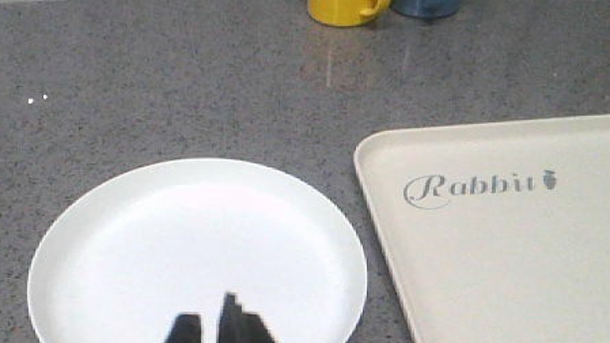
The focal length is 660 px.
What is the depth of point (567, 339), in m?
0.340
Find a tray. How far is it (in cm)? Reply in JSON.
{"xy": [514, 225], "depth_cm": 40.2}
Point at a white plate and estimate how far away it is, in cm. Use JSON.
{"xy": [170, 236], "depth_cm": 41.4}
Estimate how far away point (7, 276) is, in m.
0.396
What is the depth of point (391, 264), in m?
0.372
